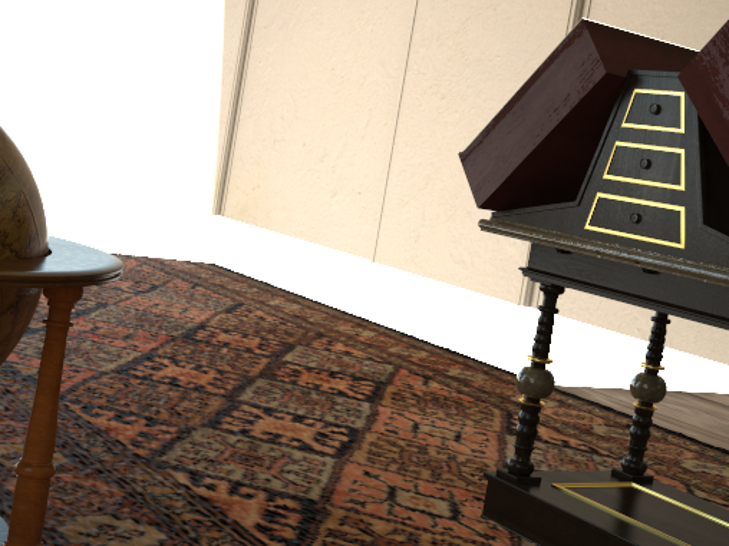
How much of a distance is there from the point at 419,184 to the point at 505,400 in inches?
331

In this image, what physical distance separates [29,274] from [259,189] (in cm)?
1689

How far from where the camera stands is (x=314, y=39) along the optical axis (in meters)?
18.6

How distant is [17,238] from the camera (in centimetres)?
303

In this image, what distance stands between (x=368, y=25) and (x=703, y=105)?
1383 centimetres

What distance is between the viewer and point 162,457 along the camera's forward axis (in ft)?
17.0

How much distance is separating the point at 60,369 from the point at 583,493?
2.51 meters

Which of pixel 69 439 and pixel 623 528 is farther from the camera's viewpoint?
pixel 69 439

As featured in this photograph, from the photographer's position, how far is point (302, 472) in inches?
208

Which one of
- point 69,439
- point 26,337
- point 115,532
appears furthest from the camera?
point 26,337

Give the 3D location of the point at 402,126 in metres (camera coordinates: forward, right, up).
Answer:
(16.35, 0.49, 1.89)

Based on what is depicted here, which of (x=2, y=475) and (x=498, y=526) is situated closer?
(x=2, y=475)

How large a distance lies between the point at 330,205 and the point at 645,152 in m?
13.6

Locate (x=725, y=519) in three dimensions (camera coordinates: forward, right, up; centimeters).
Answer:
(486, 140, -96)

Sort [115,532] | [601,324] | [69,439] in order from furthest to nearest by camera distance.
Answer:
1. [601,324]
2. [69,439]
3. [115,532]

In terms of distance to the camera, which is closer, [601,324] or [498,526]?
[498,526]

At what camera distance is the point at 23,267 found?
2.88 meters

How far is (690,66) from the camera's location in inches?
159

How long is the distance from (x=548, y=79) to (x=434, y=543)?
1.73m

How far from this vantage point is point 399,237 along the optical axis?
1619 cm

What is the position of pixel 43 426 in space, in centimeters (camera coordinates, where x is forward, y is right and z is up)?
(305, -75, -36)

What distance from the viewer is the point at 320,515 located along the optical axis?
4.72m

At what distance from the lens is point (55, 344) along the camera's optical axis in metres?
3.04
